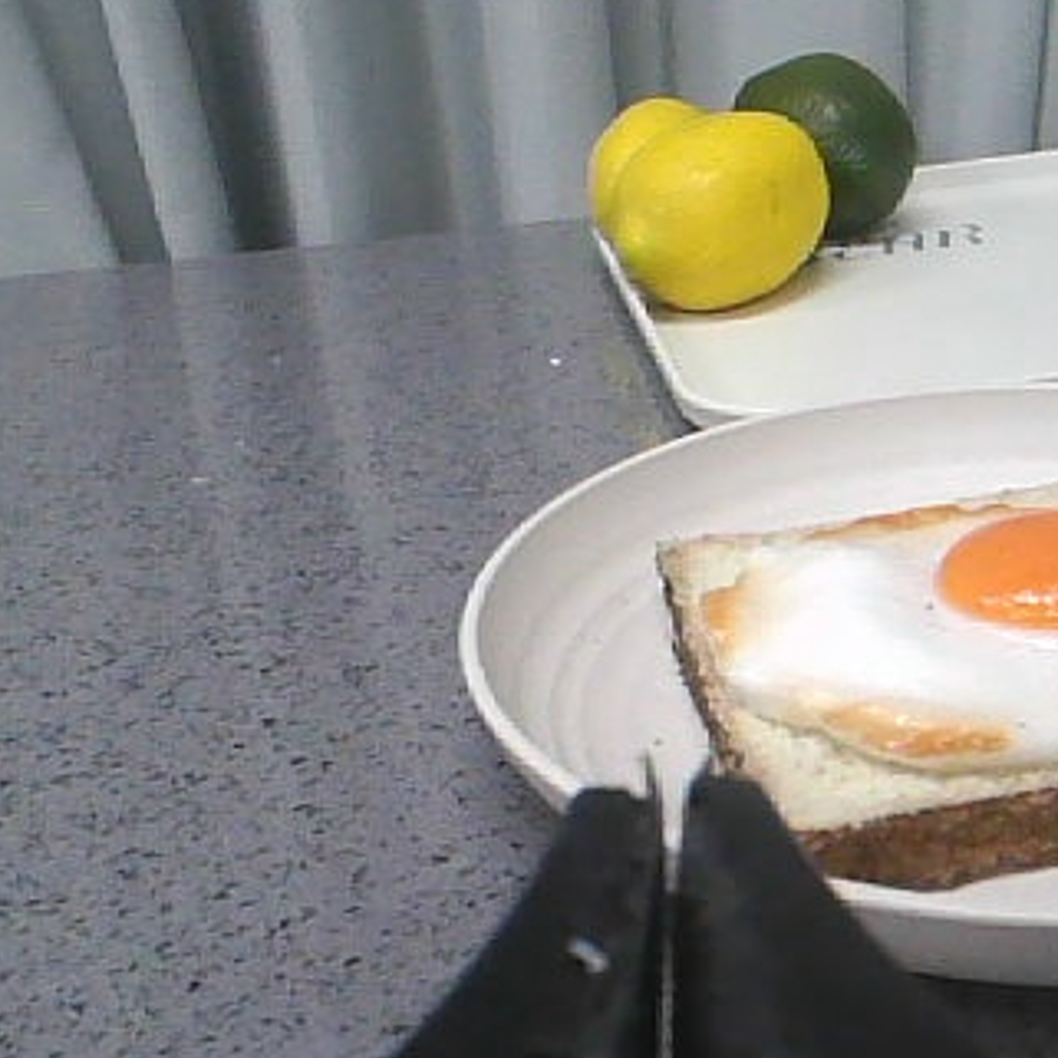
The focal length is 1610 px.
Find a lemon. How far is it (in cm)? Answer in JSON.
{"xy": [726, 196], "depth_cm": 51.5}
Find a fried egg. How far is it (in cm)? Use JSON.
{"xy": [931, 634], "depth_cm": 27.1}
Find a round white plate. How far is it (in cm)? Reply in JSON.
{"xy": [565, 631], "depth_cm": 31.3}
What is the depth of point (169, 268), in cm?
67.6
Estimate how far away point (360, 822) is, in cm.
28.1
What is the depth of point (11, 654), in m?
0.355
